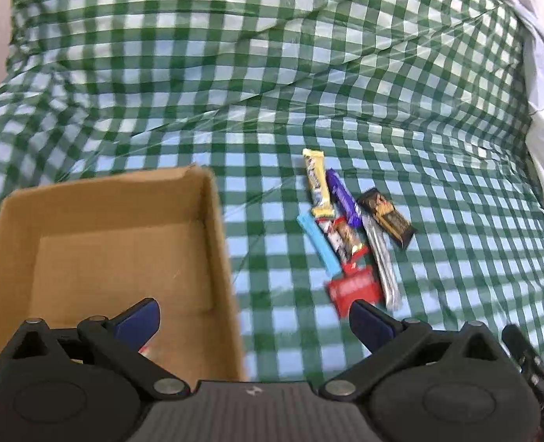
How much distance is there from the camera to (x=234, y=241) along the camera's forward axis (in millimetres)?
428

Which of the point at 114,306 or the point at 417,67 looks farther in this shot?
the point at 417,67

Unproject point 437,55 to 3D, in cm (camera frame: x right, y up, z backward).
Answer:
(37.8, 37.5, -50.1)

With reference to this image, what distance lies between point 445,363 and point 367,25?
600 mm

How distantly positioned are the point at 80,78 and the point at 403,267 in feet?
2.282

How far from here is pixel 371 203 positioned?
482 millimetres

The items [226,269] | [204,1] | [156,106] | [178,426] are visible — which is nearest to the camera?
[178,426]

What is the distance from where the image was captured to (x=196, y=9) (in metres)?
0.409

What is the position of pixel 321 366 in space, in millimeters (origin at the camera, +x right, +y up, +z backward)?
(66, -187, -339)

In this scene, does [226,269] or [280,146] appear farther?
[280,146]

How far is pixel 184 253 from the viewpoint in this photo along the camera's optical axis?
0.371 meters

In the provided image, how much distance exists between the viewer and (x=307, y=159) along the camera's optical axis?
1.600ft

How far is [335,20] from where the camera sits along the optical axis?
45.1 centimetres

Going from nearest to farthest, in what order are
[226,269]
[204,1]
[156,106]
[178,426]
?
[178,426]
[226,269]
[204,1]
[156,106]

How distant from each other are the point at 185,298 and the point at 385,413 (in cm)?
32.3

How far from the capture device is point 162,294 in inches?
13.20

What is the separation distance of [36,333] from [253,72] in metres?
0.536

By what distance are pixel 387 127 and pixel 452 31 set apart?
0.303 meters

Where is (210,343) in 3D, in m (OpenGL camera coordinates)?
(-0.070, -0.142, -0.312)

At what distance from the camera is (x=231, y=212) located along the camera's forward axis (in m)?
0.453

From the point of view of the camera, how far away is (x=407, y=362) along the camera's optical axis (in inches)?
2.80

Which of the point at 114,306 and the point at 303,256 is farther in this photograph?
the point at 303,256

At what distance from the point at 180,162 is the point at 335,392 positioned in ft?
1.617
